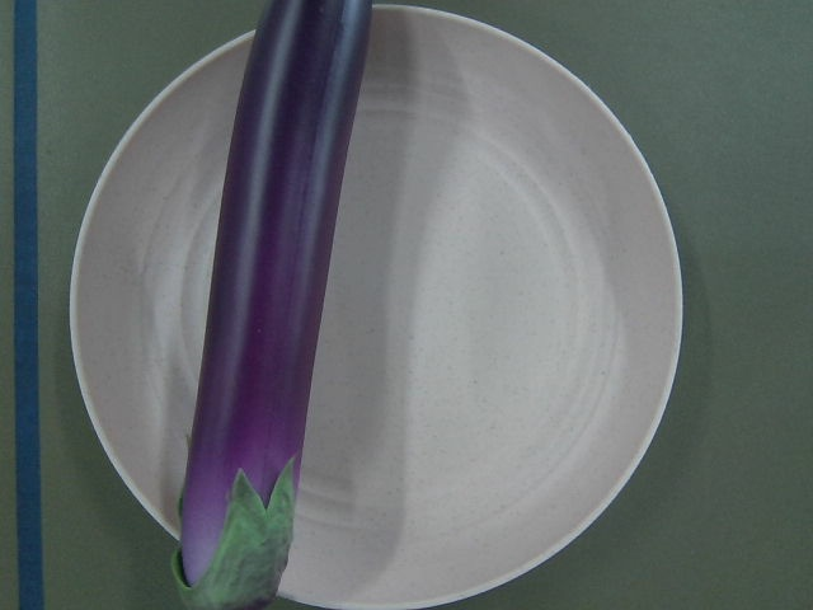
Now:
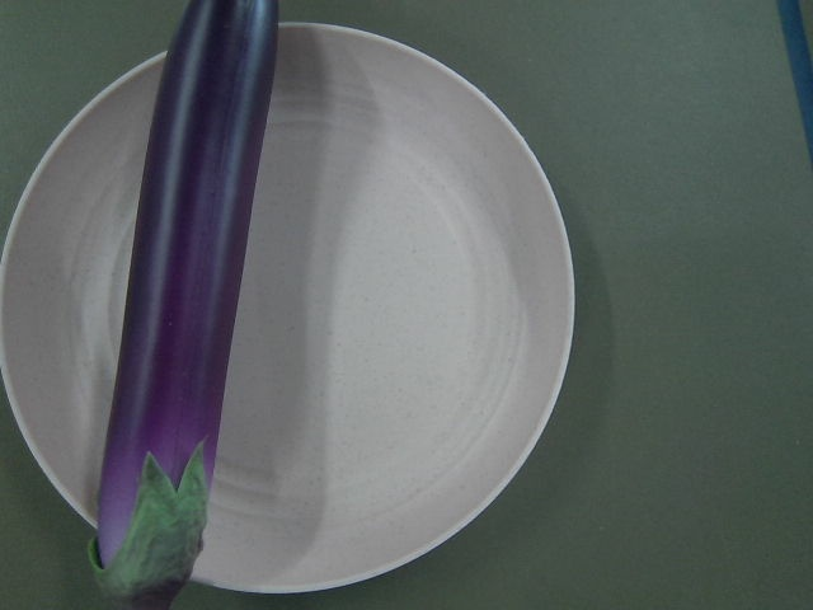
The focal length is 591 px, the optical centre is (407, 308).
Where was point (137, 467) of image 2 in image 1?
[226, 483]
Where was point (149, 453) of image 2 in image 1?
[240, 469]
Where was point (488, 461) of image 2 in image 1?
[579, 481]
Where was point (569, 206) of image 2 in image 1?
[669, 207]
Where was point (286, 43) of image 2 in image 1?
[377, 27]
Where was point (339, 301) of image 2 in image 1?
[421, 304]
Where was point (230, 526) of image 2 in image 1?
[307, 537]
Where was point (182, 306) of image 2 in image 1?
[271, 313]
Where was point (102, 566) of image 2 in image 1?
[188, 583]
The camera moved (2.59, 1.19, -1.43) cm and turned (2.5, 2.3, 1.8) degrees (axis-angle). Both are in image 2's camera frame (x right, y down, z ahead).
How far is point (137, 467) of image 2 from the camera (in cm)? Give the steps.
In image 1: (226, 483)
Lens distortion: small
Without the rotation = (226, 483) rotated by (-2.5, -2.3, -1.8) degrees = (203, 520)
Parallax in x = 203 − 137 = 66 px
Pixels from centre = 203 − 407 = -204 px
Depth = (focal length × move right − pixels from centre × move ahead) / parallax = (591 × 2.59 − (-204) × (-1.43)) / 66 = (1530.69 − 291.72) / 66 = 1238.97 / 66 = 18.8 cm
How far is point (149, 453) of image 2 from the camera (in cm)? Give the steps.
In image 1: (240, 469)
Lens distortion: small
Without the rotation = (240, 469) rotated by (-2.5, -2.3, -1.8) degrees = (217, 505)
Parallax in x = 217 − 149 = 68 px
Pixels from centre = 217 − 407 = -190 px
Depth = (focal length × move right − pixels from centre × move ahead) / parallax = (591 × 2.59 − (-190) × (-1.43)) / 68 = (1530.69 − 271.7) / 68 = 1258.99 / 68 = 18.5 cm
